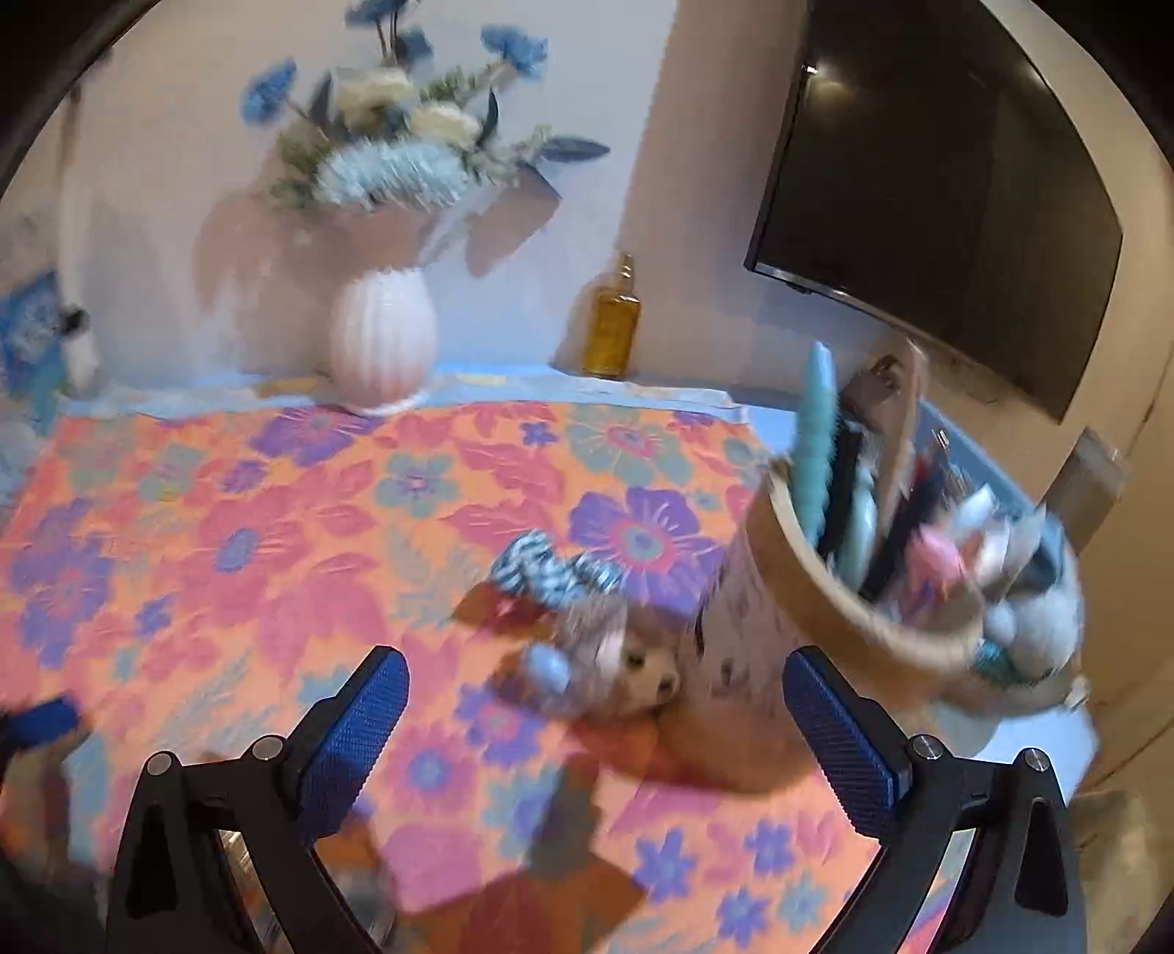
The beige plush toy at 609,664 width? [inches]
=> 2.2 inches
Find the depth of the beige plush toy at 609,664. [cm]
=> 17.1 centimetres
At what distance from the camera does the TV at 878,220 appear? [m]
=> 0.300 metres
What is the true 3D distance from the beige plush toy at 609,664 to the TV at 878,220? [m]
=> 0.457 metres
